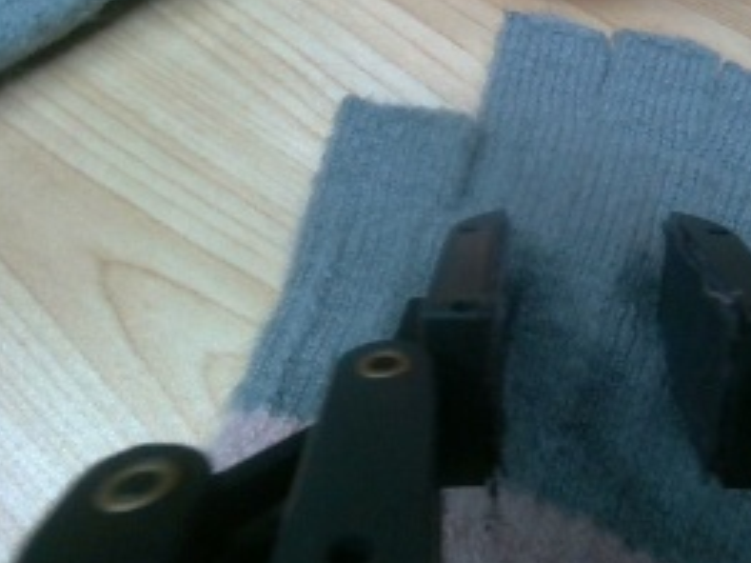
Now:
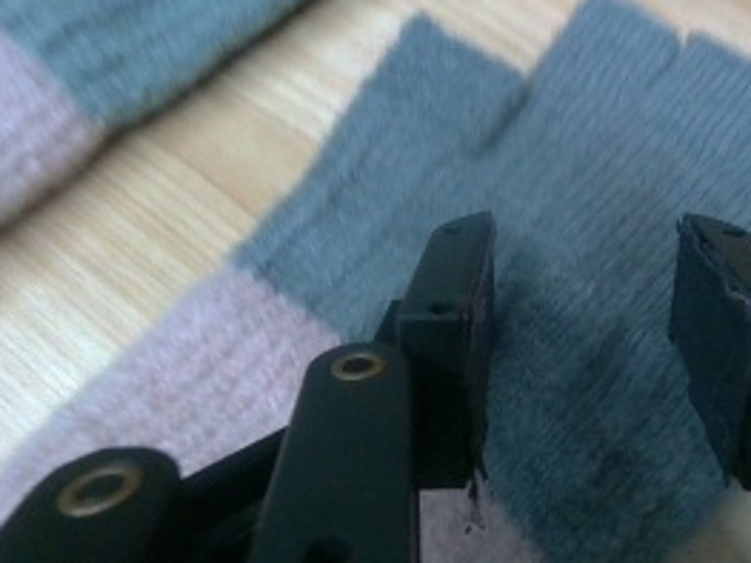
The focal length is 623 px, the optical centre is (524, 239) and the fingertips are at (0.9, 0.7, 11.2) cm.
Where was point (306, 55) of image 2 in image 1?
[84, 80]
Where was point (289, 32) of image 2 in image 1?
[69, 57]
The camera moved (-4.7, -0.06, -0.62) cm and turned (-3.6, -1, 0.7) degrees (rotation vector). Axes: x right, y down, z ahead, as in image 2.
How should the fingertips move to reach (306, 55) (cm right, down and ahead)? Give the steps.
Same point in image 1: (84, 80)
Lens distortion: small
Without the rotation = (84, 80) rotated by (3.6, 1, -0.7) degrees = (90, 45)
Parallax in x = 90 - 306 = -216 px
Pixels from centre = 90 - 524 = -434 px
Depth = (focal length × move right - pixels from centre × move ahead) / parallax = (623 × (-4.7) - (-434) × (-0.62)) / (-216) = (-2928.1 - 269.08) / (-216) = -3197.18 / (-216) = 14.8 cm
Right of the camera = (x - centre x) × depth / focal length = (306 - 524) × 14.8 / 623 = -5.2 cm
Down from the camera = (y - centre y) × depth / focal length = (55 - 239) × 14.8 / 623 = -4.4 cm
Offset = (right, down, depth) - fingertips = (-5.2, -4.4, 14.8) - (0.9, 0.7, 11.2) = (-6.1, -5.1, 3.6) cm
Would closing now pinch that exact spot? no
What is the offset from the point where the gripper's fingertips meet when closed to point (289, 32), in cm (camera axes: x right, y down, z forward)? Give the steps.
Same point in image 1: (69, 57)
Lens distortion: small
Without the rotation = (69, 57) rotated by (3.6, 1, -0.7) degrees = (74, 22)
Parallax in x = 74 - 289 = -215 px
Pixels from centre = 74 - 524 = -450 px
Depth = (focal length × move right - pixels from centre × move ahead) / parallax = (623 × (-4.7) - (-450) × (-0.62)) / (-215) = (-2928.1 - 279) / (-215) = -3207.1 / (-215) = 14.9 cm
Right of the camera = (x - centre x) × depth / focal length = (289 - 524) × 14.9 / 623 = -5.6 cm
Down from the camera = (y - centre y) × depth / focal length = (32 - 239) × 14.9 / 623 = -5.0 cm
Offset = (right, down, depth) - fingertips = (-5.6, -5.0, 14.9) - (0.9, 0.7, 11.2) = (-6.5, -5.7, 3.7) cm
Would closing now pinch that exact spot? no
